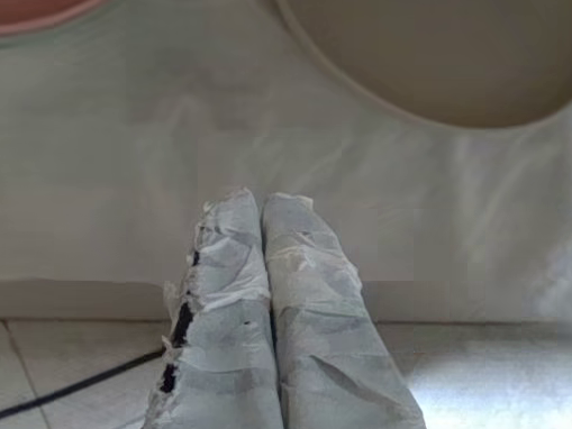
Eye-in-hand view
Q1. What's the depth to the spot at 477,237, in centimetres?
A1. 49.5

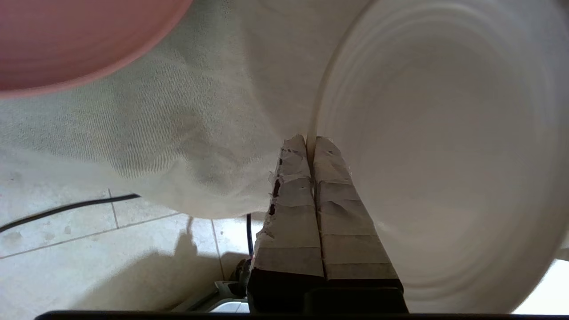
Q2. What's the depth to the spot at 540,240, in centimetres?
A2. 19.2

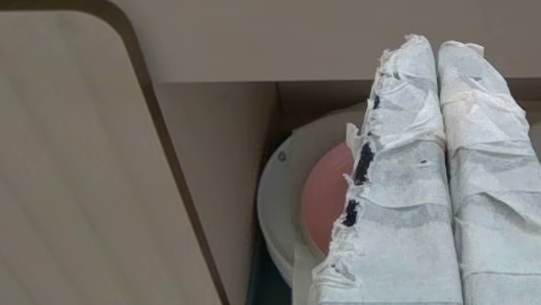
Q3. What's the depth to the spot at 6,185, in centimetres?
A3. 49.0

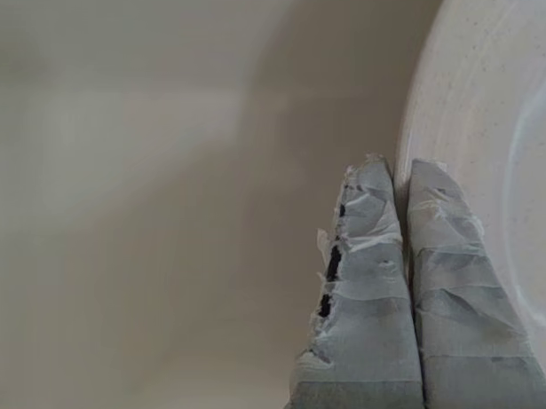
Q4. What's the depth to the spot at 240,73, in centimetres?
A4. 18.1

